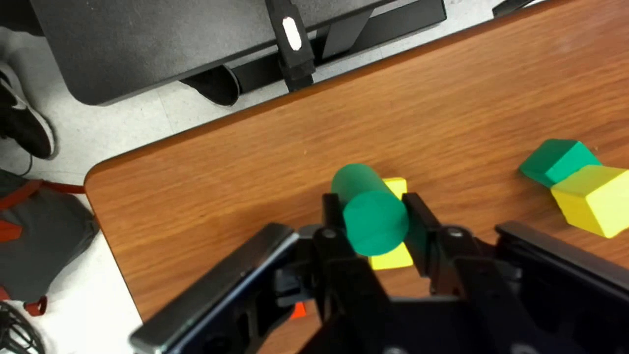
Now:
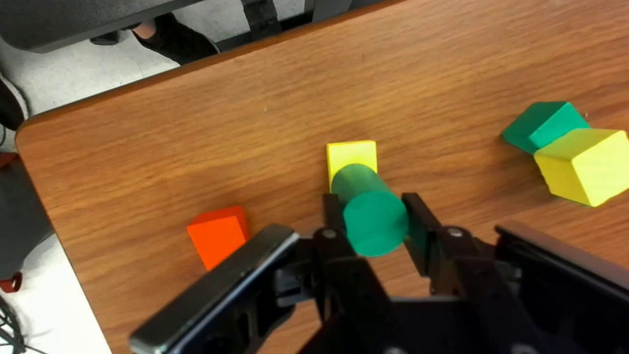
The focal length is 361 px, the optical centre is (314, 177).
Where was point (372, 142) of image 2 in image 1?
[402, 179]
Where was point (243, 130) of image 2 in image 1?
[285, 171]
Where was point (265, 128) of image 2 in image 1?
[304, 169]
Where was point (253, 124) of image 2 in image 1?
[294, 165]
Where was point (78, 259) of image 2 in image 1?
[138, 292]
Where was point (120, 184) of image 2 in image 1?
[176, 222]
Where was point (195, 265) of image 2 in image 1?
hidden
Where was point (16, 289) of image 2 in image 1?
[42, 312]
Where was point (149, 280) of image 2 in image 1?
hidden
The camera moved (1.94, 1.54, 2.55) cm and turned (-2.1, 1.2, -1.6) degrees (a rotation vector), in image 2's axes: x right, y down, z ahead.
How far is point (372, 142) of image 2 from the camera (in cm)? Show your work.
Same point in image 1: (402, 179)
Lens distortion: small
Without the rotation = (402, 179) rotated by (2.1, -1.2, 1.6) degrees = (394, 168)
Parallax in y = 168 − 142 = 26 px
Pixels from centre = 168 − 177 = -9 px
Depth = (focal length × move down − pixels from centre × move ahead) ÷ parallax = (361 × 1.54 − (-9) × 2.55) ÷ 26 = (555.94 − (-22.95)) ÷ 26 = 578.89 ÷ 26 = 22.3 cm
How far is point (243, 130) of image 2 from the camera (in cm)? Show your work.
Same point in image 1: (285, 171)
Lens distortion: small
Without the rotation = (285, 171) rotated by (2.1, -1.2, 1.6) degrees = (278, 157)
Parallax in x = 278 − 243 = 35 px
Pixels from centre = 278 − 314 = -36 px
Depth = (focal length × move right − pixels from centre × move ahead) ÷ parallax = (361 × 1.94 − (-36) × 2.55) ÷ 35 = (700.34 − (-91.8)) ÷ 35 = 792.14 ÷ 35 = 22.6 cm
